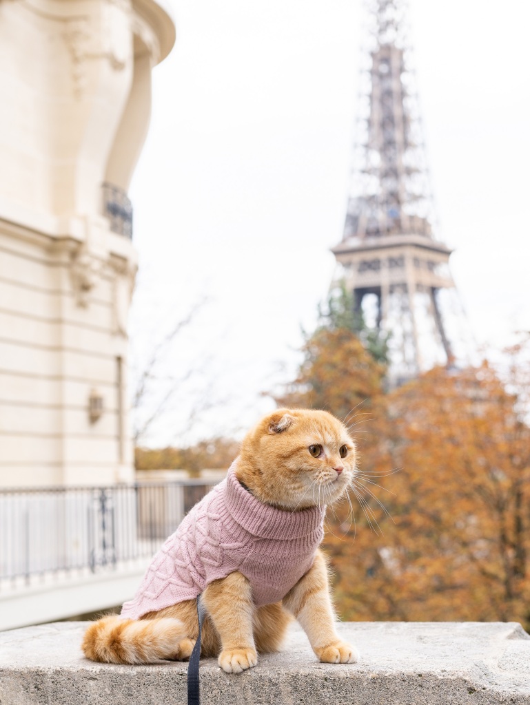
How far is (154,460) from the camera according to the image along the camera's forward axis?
24.1 meters

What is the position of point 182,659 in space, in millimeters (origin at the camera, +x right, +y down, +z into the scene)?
(-305, 1134, 2977)

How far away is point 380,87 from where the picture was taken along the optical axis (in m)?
48.4

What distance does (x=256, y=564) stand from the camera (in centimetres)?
279

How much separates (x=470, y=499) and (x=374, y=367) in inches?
268

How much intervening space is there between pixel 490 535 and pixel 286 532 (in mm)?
13377

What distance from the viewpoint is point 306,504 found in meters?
2.79

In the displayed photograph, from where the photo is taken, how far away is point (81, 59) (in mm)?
12883

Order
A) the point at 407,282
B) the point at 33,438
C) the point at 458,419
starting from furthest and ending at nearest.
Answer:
the point at 407,282, the point at 458,419, the point at 33,438

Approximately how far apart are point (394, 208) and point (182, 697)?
145 ft

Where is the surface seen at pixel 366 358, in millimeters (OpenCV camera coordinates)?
(2700, 156, 21484)

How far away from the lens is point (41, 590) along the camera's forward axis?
31.8ft

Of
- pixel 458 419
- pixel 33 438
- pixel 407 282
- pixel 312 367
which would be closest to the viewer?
pixel 33 438

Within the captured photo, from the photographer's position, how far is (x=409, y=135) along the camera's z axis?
4703 centimetres

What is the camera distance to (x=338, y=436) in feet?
9.20

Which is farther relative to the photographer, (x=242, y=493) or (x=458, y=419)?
(x=458, y=419)

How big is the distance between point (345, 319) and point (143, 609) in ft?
83.6

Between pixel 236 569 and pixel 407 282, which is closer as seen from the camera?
pixel 236 569

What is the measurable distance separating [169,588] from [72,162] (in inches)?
431

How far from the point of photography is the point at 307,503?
2.79 metres

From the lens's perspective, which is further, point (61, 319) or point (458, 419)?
point (458, 419)

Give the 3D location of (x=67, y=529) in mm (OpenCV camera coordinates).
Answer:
(-2727, 2447, 11117)

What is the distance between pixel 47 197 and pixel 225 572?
10975 mm
